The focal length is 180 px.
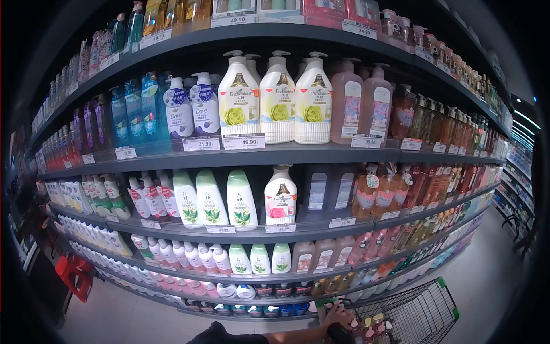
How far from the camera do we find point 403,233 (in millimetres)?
738

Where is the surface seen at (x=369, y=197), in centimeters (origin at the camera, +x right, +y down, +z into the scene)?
(32.4, 8.1, 54.3)

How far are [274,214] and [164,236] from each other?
0.528 meters

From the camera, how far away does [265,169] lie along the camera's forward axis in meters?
0.511

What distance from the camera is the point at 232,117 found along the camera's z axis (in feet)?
1.286

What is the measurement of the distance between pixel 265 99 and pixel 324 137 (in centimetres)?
18.4

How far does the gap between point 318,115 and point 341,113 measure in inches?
2.75

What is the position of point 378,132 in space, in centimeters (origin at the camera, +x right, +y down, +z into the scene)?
(29.2, -12.0, 43.1)

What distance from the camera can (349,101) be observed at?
1.336 feet

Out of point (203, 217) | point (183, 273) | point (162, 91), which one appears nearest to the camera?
point (162, 91)

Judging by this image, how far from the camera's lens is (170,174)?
544 millimetres

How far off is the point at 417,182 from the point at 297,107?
63.2cm

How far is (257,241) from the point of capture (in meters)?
0.648

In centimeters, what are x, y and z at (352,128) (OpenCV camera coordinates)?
(21.3, -12.7, 44.5)

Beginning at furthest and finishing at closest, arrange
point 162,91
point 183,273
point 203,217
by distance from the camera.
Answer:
point 183,273
point 203,217
point 162,91

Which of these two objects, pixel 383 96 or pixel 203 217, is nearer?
pixel 383 96

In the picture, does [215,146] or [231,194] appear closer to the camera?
[215,146]

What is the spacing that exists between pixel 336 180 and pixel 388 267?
0.842 m

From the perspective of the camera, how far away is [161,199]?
1.745ft

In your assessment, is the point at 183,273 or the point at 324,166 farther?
the point at 183,273

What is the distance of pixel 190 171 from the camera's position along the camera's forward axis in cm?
49.4

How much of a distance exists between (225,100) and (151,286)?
1.317 meters

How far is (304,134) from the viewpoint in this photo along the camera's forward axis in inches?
17.31
